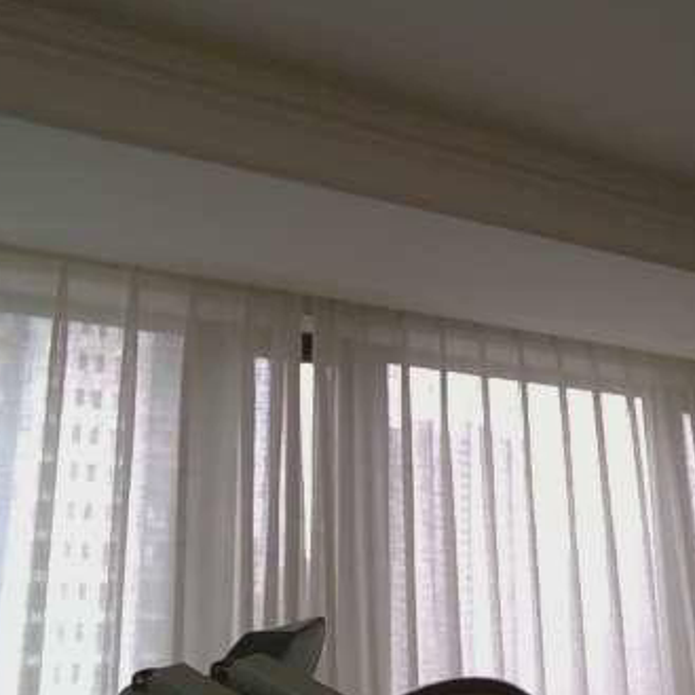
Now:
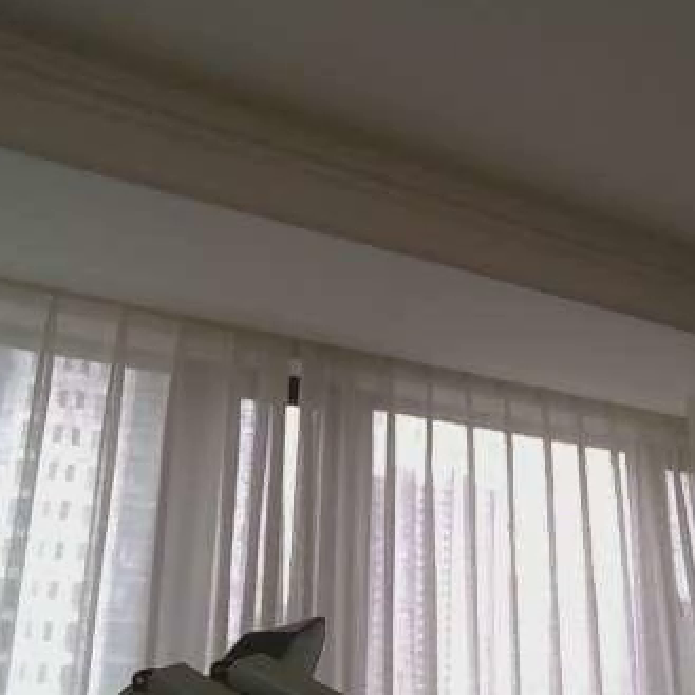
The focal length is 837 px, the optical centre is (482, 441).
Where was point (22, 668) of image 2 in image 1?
[59, 627]
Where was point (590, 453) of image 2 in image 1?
[606, 399]
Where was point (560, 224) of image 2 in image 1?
[568, 169]
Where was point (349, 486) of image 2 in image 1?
[367, 441]
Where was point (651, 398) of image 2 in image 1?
[666, 342]
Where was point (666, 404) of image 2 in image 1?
[681, 348]
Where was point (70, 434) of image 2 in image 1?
[90, 397]
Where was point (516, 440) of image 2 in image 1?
[531, 389]
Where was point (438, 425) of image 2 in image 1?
[452, 376]
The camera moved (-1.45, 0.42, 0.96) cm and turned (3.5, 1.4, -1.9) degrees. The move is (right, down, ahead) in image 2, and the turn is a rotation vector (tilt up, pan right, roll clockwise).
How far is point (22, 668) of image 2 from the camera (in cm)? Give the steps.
In image 1: (59, 627)
Lens distortion: small
Corrected for the turn = (59, 627) rotated by (-3.5, -1.4, 1.9) degrees = (19, 669)
Shift in x = 19 - 22 = -3 px, too small to triangulate
Estimated depth ~ 218.8 cm
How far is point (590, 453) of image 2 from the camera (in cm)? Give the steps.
In image 1: (606, 399)
Lens distortion: small
Corrected for the turn = (606, 399) rotated by (-3.5, -1.4, 1.9) degrees = (586, 454)
Shift in x = 586 - 590 = -4 px, too small to triangulate
Estimated depth ~ 341.8 cm
